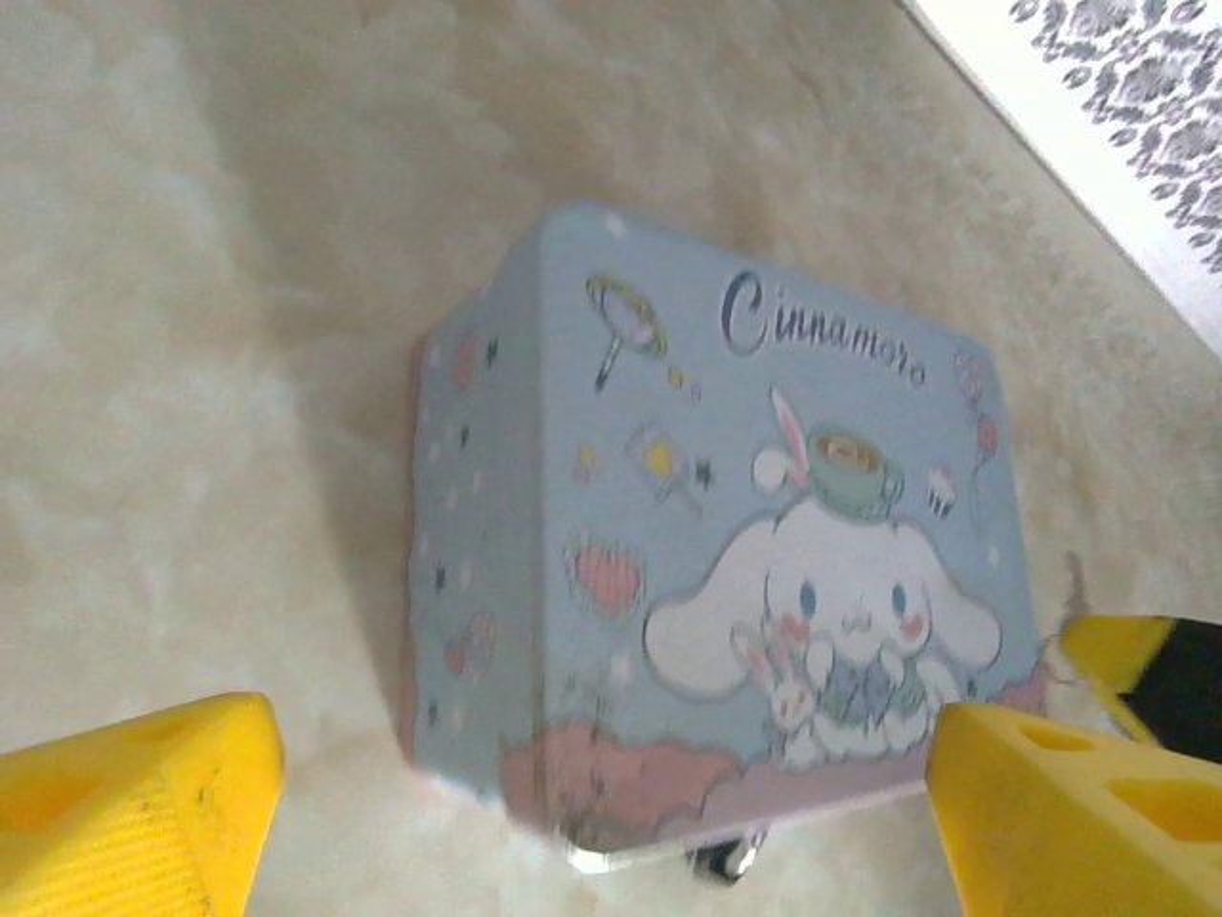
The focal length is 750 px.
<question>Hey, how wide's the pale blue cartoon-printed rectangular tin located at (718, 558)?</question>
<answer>0.130 metres</answer>
